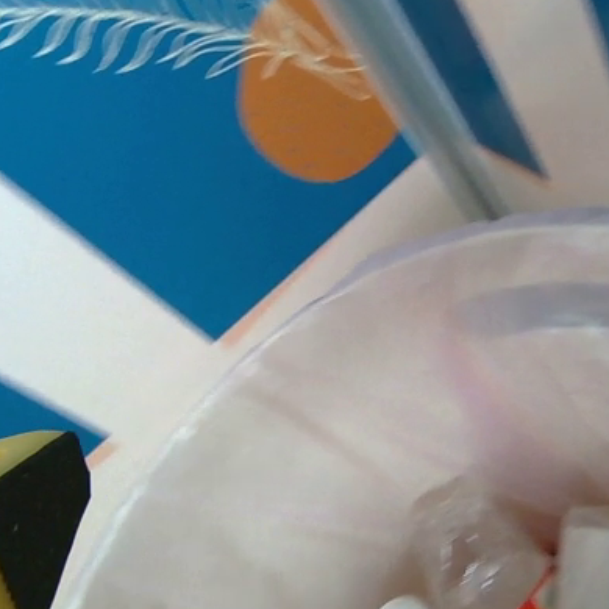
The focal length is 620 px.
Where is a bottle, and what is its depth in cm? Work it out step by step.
Position in the image: (484, 572)
Opposite edges: (414, 548), (537, 548)
Span in pixels = 537 - 414 = 123 px
Physical span: about 5.8 cm
Depth = focal length * physical span / span in pixels = 620 * 5.8 / 123 = 29.2 cm
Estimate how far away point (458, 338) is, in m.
0.242
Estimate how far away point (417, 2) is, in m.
0.414
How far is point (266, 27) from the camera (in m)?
0.452
